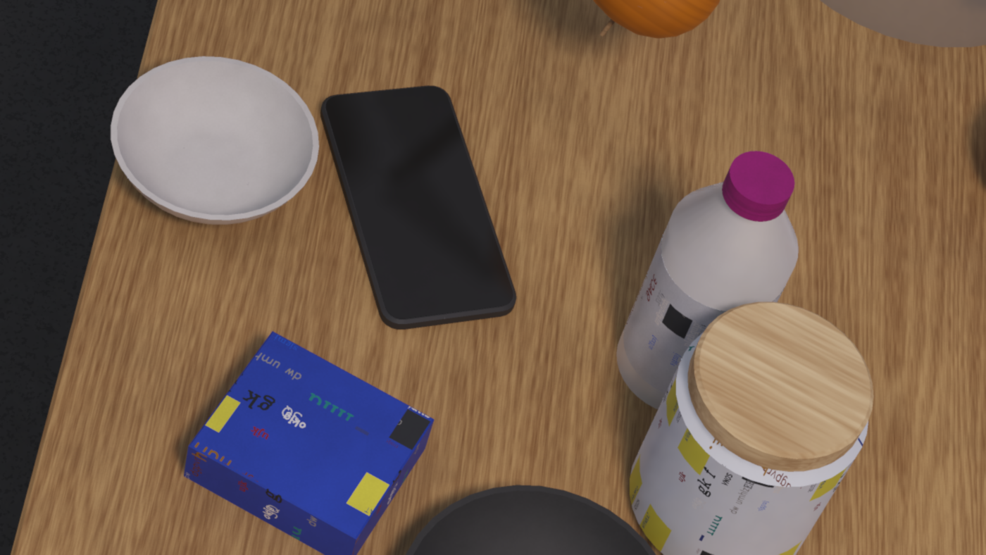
The surface at x=760, y=65 and the jar near x=752, y=434 sit about 0.341 m from each other.
The distance of the phone near x=417, y=208 from the bowl near x=214, y=139 is about 0.109 m.
Out of the bowl near x=214, y=139 and the jar near x=752, y=434, the one further from the camera is the bowl.
Measured from the camera, the closer of the box near x=308, y=447 and the surface at x=760, y=65 is the box near x=308, y=447.
In this photo, of the surface at x=694, y=286 and the surface at x=867, y=257, the more distant one is the surface at x=867, y=257.
The surface at x=291, y=449 has a depth from the camera of 1.043 m.
In camera coordinates, the phone near x=417, y=208 has a depth of 1.161 m.
The depth of the surface at x=141, y=194 is 1.144 m.
